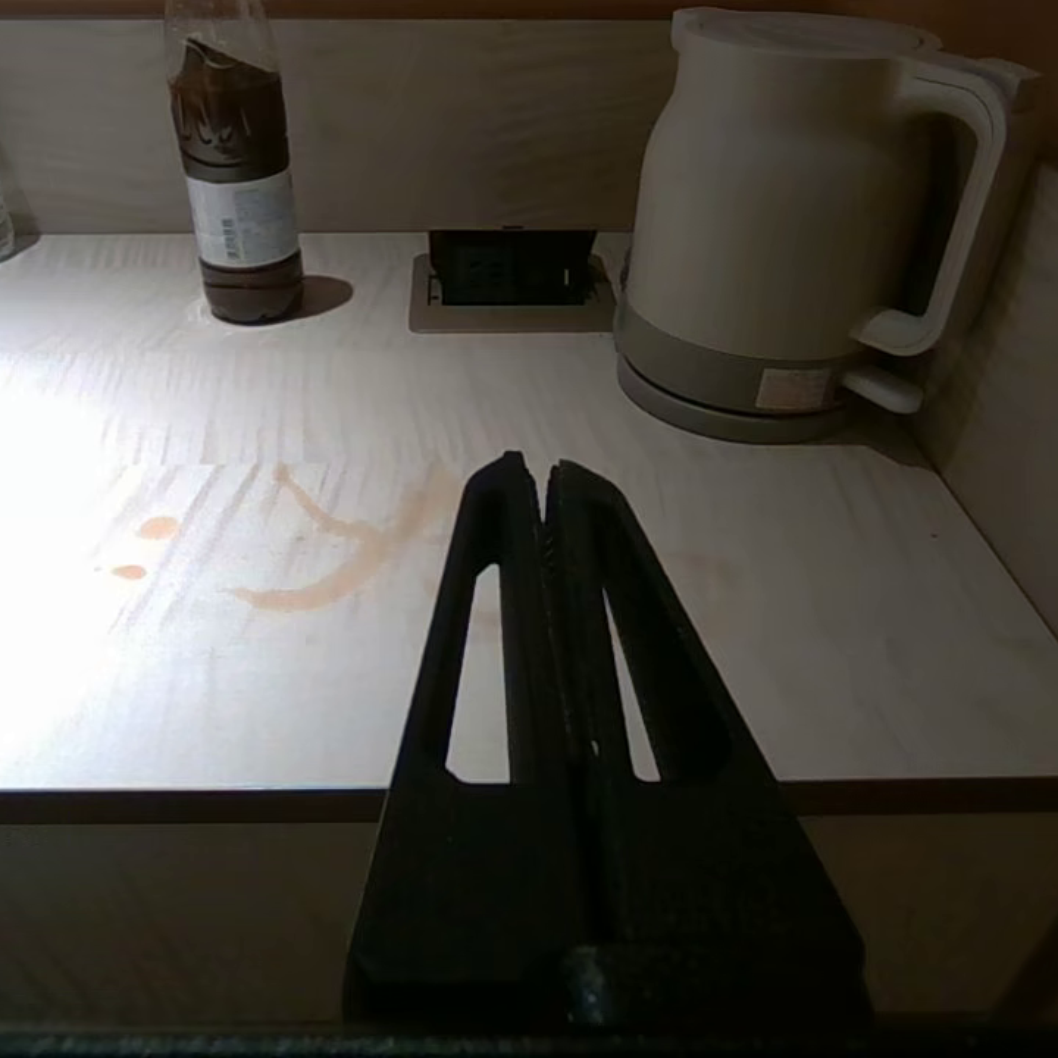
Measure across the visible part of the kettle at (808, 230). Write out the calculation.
Physical size ≈ 16.9 cm
Edge pixels: (638, 200), (992, 264)
Size in pixels = √((992 − 638)² + (264 − 200)²) = 360 px
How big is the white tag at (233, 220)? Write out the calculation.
Physical size ≈ 6.0 cm
Edge pixels: (194, 226), (294, 212)
Size in pixels = √((294 − 194)² + (226 − 212)²) = 101 px
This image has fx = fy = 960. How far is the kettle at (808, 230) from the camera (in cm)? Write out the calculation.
Distance = focal length × physical size / size in pixels = 960 × 16.9 / 360 = 45.1 cm
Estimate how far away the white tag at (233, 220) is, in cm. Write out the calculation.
Distance = focal length × physical size / size in pixels = 960 × 6.0 / 101 = 57.0 cm
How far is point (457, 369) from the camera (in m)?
0.565
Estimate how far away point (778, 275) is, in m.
0.446
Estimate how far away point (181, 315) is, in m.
0.621
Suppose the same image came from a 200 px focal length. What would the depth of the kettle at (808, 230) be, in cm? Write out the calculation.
Distance = focal length × physical size / size in pixels = 200 × 16.9 / 360 = 9.4 cm
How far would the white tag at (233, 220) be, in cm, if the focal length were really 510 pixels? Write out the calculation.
Distance = focal length × physical size / size in pixels = 510 × 6.0 / 101 = 30.3 cm
